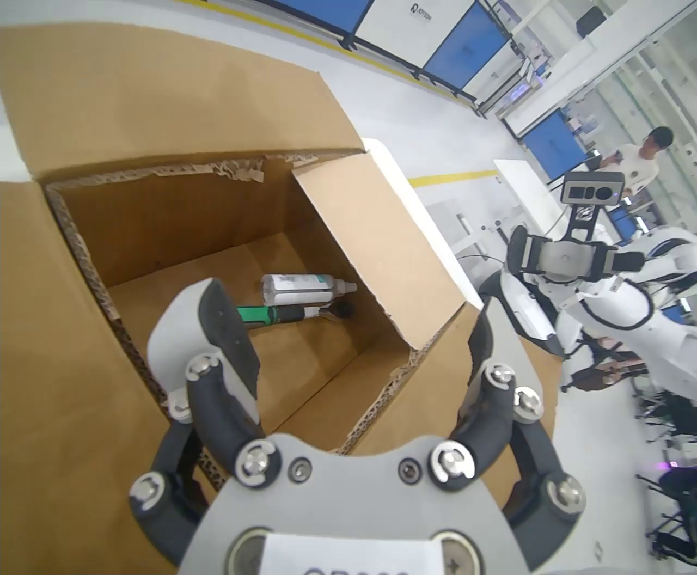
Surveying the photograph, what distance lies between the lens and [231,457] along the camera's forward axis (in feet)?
0.198

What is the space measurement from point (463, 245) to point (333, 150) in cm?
155.3

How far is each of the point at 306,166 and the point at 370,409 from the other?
0.241 metres

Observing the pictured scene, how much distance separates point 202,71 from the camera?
20.8cm

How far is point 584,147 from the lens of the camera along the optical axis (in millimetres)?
5880

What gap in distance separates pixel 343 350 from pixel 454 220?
88.67 inches

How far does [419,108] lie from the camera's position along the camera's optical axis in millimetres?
2988

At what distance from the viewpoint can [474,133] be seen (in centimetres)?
394.5

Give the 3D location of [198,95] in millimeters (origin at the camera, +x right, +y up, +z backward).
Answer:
(-126, 154, -199)

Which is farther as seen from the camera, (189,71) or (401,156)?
(401,156)

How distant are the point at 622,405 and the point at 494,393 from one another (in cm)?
454.3

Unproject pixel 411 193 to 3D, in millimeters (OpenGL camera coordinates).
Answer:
(148, 248, -679)

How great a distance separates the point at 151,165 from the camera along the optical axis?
16.8 centimetres

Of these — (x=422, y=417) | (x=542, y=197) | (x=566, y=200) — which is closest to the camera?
(x=422, y=417)

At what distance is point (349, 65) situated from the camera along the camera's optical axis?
2359 millimetres

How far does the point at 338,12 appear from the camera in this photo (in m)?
2.153

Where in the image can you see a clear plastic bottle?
(299, 288)
